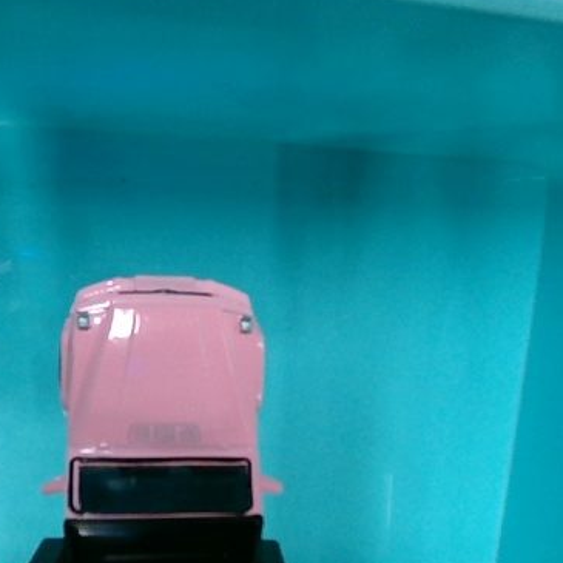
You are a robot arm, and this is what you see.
Q: Taking the turquoise bin @ (x=437, y=175) as the fixed target, in which direction, right or left, must the pink jeep toy @ (x=162, y=352) travel within the frame?
A: right
Q: Considering only width, is the pink jeep toy @ (x=162, y=352) narrow enough to pass between fingers opened to 3 cm?
A: no
Q: vertically in the picture, does the pink jeep toy @ (x=162, y=352) go down or up to reach the turquoise bin @ (x=437, y=175)?
A: up
